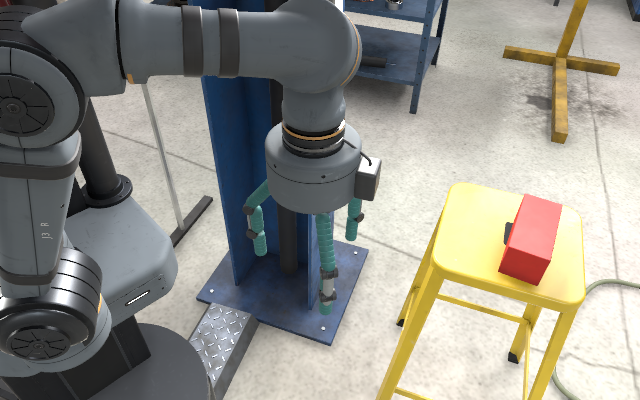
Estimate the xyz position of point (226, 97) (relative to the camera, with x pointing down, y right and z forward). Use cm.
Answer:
(-26.2, -23.9, 121.2)

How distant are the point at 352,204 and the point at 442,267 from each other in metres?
0.347

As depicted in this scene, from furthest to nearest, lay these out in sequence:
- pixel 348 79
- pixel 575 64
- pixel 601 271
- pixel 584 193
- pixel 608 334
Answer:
pixel 575 64, pixel 584 193, pixel 601 271, pixel 608 334, pixel 348 79

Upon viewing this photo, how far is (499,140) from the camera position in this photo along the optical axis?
2319 mm

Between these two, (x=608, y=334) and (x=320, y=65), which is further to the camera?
(x=608, y=334)

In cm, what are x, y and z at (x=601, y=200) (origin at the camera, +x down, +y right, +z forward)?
(0.2, 118.9, 200.0)

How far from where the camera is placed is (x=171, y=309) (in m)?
1.562

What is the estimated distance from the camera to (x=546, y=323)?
1.545 metres

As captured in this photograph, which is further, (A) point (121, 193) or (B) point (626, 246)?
(B) point (626, 246)

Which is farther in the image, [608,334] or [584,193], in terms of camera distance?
[584,193]

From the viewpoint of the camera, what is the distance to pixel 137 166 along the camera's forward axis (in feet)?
6.964

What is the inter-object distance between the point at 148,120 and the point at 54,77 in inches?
86.18

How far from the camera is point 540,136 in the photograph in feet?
7.710

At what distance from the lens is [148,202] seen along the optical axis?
6.388 ft

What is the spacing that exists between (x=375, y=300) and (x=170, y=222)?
857 millimetres

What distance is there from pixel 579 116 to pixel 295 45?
2.547 meters

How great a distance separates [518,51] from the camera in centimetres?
294.1

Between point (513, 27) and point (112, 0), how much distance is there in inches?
140.16

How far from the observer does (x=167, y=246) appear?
765mm

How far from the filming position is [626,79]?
2811 millimetres

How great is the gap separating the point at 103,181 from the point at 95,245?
11.7 cm

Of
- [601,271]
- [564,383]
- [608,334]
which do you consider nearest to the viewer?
[564,383]

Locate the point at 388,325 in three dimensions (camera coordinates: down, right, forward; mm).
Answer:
(406, 221, 1530)
